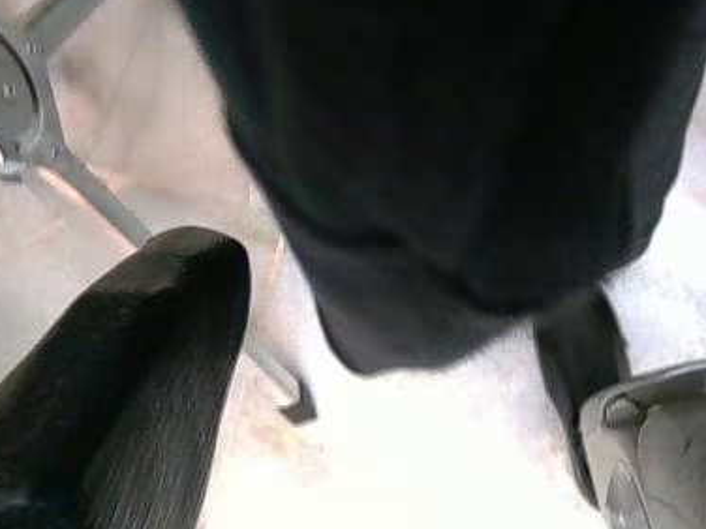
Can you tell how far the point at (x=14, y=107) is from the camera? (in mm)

359 mm

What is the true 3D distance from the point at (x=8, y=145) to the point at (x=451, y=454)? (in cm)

42.3 cm

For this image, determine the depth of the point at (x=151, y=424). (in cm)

7.0 cm

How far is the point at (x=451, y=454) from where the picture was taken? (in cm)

63.6 cm

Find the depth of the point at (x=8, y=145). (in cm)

35.5 cm

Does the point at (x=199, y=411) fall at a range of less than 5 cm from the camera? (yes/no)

no

